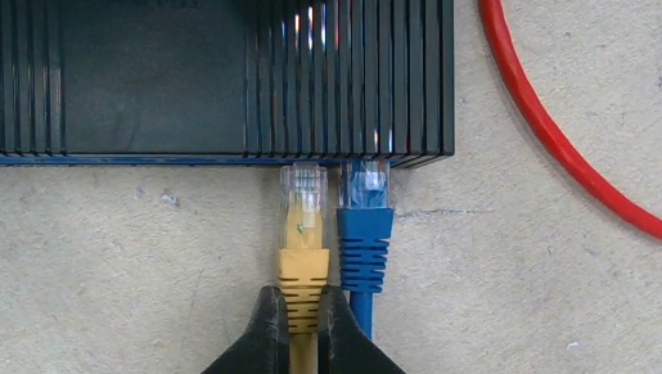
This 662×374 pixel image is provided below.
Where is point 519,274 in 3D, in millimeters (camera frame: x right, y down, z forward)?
(57, 27, 169)

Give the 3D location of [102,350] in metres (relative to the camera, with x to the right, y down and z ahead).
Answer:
(-0.060, 0.043, 0.141)

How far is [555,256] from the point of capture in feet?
0.564

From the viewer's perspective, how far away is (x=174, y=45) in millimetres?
125

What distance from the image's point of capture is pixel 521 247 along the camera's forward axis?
0.556 feet

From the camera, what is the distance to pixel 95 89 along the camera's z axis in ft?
0.397

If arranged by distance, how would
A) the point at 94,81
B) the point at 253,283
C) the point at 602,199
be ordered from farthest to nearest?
the point at 602,199
the point at 253,283
the point at 94,81

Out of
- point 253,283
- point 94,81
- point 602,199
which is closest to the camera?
point 94,81

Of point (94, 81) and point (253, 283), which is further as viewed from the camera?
point (253, 283)

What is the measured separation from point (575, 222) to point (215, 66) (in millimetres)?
118

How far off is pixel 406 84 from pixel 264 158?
38 millimetres

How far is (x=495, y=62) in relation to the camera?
17.0cm

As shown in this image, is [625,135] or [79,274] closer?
[79,274]

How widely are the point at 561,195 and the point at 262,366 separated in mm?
121

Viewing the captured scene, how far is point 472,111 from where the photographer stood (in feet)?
0.551

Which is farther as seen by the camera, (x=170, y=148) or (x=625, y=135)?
(x=625, y=135)

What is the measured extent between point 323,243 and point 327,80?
4.5 centimetres

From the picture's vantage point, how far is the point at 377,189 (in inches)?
5.56

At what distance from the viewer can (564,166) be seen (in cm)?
17.0

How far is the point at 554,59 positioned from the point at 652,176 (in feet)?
0.163

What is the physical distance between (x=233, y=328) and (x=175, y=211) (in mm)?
35

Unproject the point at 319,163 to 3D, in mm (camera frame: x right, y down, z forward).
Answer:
(-3, -6, 143)

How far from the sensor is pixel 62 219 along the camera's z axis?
5.54 inches
